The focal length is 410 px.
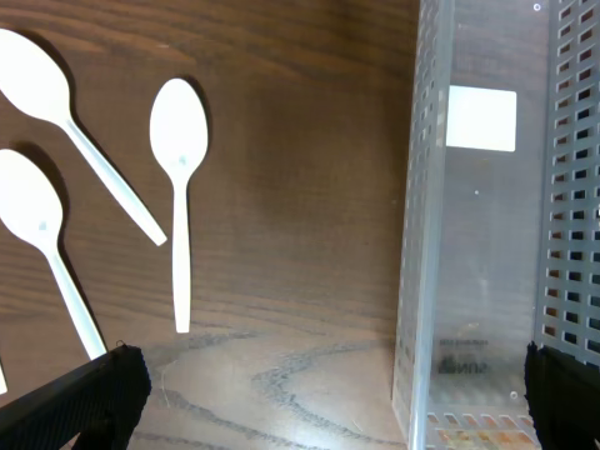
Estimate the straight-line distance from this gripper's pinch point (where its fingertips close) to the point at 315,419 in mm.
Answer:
217

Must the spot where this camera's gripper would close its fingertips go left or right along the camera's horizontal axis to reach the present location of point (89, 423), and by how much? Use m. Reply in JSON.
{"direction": "left", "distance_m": 0.046}

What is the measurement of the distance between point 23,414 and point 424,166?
19.9 centimetres

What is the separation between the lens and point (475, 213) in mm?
290

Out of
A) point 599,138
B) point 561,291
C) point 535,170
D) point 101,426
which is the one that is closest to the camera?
point 101,426

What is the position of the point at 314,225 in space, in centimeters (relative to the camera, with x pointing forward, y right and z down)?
(28.8, 1.1, 0.0)

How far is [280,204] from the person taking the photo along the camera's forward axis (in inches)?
11.34

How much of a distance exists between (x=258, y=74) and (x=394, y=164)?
4.57 inches

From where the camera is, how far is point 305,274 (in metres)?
0.288

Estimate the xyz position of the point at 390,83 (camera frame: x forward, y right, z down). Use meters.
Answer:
(0.292, 0.066, -0.104)

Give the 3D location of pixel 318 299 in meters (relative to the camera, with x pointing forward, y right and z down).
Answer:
(0.287, 0.013, 0.052)

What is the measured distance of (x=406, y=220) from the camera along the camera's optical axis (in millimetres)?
283

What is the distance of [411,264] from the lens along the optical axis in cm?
25.3

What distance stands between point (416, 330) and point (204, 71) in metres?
0.221

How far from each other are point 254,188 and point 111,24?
0.149 meters

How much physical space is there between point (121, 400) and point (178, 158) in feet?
0.712

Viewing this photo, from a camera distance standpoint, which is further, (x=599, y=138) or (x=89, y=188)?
(x=89, y=188)

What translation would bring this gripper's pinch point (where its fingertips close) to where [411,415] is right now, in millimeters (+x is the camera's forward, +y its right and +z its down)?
(107, 51, 64)

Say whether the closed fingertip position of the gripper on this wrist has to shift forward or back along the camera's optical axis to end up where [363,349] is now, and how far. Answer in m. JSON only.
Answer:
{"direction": "forward", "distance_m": 0.192}

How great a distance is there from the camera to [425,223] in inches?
7.88

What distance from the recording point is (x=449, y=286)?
11.38 inches

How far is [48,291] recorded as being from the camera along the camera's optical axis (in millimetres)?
282

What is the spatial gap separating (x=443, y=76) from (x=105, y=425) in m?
0.197

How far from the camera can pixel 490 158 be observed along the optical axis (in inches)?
11.45

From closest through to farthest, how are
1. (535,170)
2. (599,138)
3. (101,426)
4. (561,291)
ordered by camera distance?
(101,426) < (599,138) < (561,291) < (535,170)

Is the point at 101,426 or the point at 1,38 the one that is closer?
the point at 101,426
